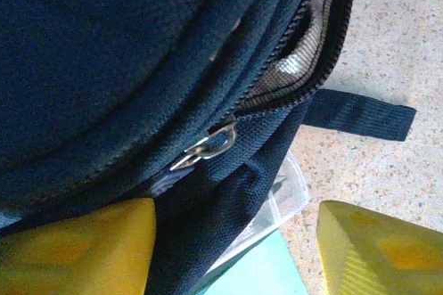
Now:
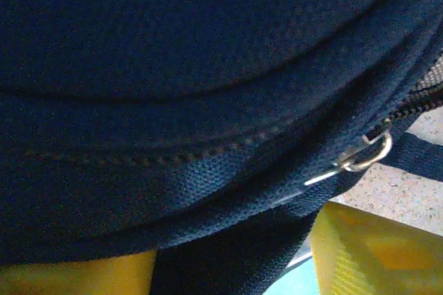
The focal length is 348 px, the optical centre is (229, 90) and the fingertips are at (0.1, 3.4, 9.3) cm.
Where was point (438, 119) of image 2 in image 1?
[393, 76]
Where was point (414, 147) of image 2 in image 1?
[371, 107]
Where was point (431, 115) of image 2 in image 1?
[387, 72]
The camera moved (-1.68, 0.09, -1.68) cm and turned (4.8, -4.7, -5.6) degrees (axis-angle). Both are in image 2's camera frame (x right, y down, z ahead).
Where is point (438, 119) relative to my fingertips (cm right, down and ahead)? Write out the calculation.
In image 1: (393, 76)
Lens distortion: small
With the camera's turn undone = (393, 76) rotated by (-4.8, 4.7, 5.6) degrees = (429, 123)
Parallax in x = 429 - 438 = -9 px, too small to triangulate
Estimated depth: about 24.9 cm
Right of the camera = (x - centre x) * depth / focal length = (438 - 229) * 24.9 / 348 = 15.0 cm
Down from the camera = (y - centre y) * depth / focal length = (119 - 90) * 24.9 / 348 = 2.1 cm
From the fingertips = (right, down, depth) - fingertips = (15.0, 2.1, 24.9) - (0.1, 3.4, 9.3) = (14.9, -1.3, 15.6) cm
Would the fingertips close on that exact spot? no
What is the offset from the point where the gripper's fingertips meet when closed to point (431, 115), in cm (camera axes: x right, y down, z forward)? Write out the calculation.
In image 1: (387, 72)
Lens distortion: small
With the camera's turn undone = (387, 72) rotated by (-4.8, 4.7, 5.6) degrees = (423, 119)
Parallax in x = 423 - 431 = -8 px, too small to triangulate
Estimated depth: about 24.7 cm
Right of the camera: about 14.5 cm
Down from the camera: about 1.8 cm
From the fingertips = (right, down, depth) - fingertips = (14.5, 1.8, 24.7) - (0.1, 3.4, 9.3) = (14.4, -1.6, 15.4) cm
Would the fingertips close on that exact spot? no
